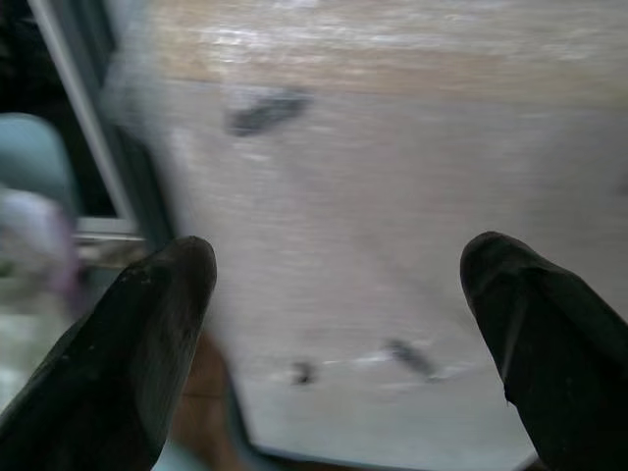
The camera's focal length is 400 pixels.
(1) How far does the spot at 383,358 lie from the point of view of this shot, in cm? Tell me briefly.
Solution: Roughly 35.3 centimetres.
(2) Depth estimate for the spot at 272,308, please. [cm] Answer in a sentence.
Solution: It's roughly 36.3 centimetres from the lens.
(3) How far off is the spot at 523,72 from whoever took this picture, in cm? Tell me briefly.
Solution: 22.2 centimetres.
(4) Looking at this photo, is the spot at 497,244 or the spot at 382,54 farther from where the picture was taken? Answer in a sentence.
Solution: The spot at 382,54 sits farther back.
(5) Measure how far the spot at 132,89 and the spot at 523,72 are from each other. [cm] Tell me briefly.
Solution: Estimated: 25.8 centimetres.
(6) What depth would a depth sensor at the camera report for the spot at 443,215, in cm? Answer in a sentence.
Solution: I'd say 27.7 centimetres.
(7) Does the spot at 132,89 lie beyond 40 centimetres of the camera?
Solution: no
